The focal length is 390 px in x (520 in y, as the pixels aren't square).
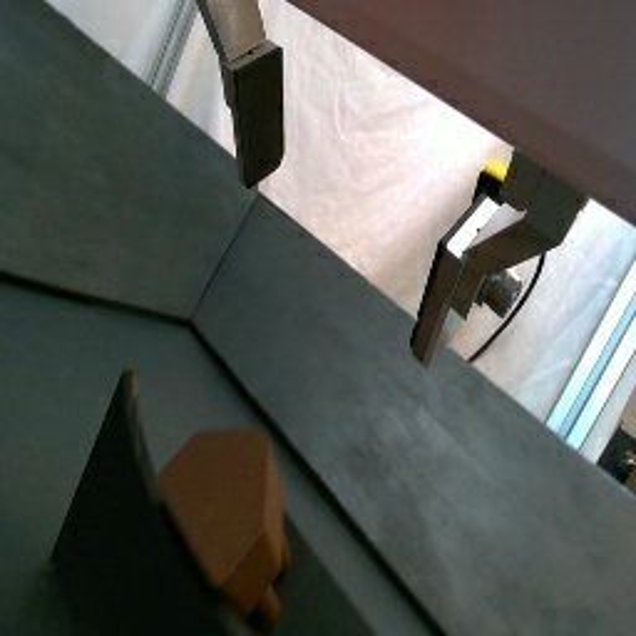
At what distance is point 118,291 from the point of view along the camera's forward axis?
384 millimetres

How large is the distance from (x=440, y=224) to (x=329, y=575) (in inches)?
17.56

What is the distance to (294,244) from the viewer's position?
54.1cm

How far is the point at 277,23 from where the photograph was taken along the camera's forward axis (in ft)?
2.51

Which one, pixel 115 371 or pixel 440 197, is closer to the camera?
pixel 115 371

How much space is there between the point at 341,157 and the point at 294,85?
0.532 ft

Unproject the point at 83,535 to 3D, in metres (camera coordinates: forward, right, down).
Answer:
(0.162, -0.095, 0.068)

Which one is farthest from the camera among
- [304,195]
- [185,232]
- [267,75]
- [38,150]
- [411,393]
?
[304,195]

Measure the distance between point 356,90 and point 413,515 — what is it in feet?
1.74

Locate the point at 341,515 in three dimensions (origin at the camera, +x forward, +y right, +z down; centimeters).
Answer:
(34.6, 2.8, 13.1)

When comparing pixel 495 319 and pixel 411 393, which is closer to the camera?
pixel 411 393

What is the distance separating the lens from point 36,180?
1.082 feet

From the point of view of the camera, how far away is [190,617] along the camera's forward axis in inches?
5.02

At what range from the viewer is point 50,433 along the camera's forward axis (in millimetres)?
223

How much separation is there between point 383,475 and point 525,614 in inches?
5.21

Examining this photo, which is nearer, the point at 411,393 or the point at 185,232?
the point at 411,393

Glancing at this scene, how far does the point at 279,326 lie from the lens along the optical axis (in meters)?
0.46

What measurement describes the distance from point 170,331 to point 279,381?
0.423ft

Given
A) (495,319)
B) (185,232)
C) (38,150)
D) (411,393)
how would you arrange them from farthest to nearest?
(495,319) → (185,232) → (411,393) → (38,150)

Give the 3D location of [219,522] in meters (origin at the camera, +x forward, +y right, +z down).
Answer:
(0.130, -0.030, 0.051)

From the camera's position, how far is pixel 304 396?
406 mm

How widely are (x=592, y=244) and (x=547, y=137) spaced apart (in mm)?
516

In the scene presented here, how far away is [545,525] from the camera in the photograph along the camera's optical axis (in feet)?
1.10
